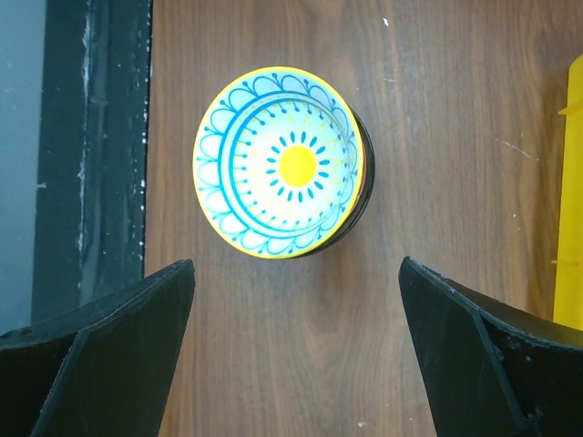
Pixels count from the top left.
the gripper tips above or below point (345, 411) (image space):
above
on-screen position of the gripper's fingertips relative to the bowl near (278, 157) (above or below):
below
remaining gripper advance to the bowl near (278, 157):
5.2 inches
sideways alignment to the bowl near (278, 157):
left: 0.6 inches
